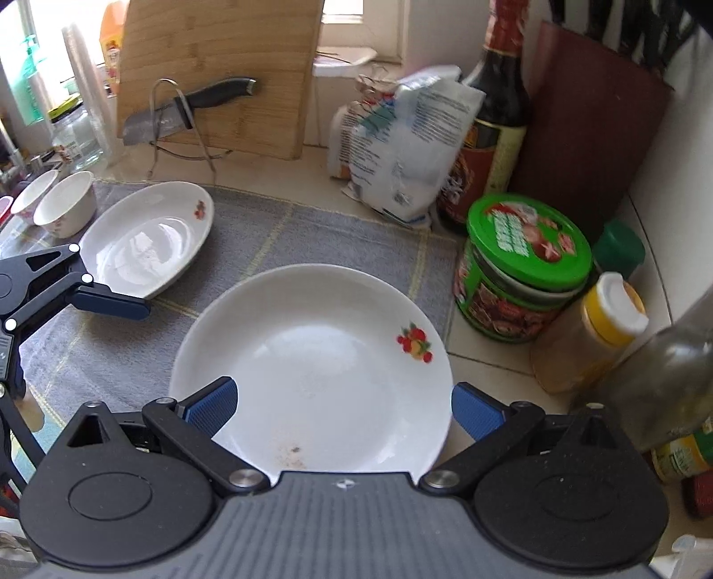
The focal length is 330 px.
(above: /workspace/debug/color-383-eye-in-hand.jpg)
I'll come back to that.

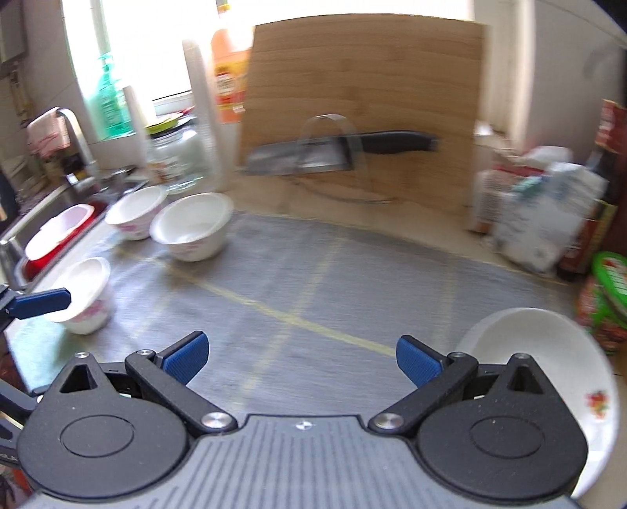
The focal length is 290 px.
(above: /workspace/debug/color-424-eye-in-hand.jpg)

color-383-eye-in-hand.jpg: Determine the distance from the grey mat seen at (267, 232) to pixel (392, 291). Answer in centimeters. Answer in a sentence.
The real-world distance between the grey mat seen at (267, 232) and pixel (392, 291) is approximately 16.6 centimetres.
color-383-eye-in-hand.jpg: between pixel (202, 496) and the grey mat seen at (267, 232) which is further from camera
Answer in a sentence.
Seen from the camera, of pixel (202, 496) and the grey mat seen at (267, 232) the further one is the grey mat seen at (267, 232).
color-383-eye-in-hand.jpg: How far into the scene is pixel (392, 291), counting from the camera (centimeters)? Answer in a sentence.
The distance between the camera and pixel (392, 291) comes out to 21.7 centimetres.
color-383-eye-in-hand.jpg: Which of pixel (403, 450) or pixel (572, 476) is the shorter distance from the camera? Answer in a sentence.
Between pixel (403, 450) and pixel (572, 476), the lens is nearest to pixel (572, 476).
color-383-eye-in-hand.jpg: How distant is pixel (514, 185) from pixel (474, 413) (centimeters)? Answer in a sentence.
Pixel (514, 185) lies at a distance from pixel (474, 413) of about 24.0 centimetres.
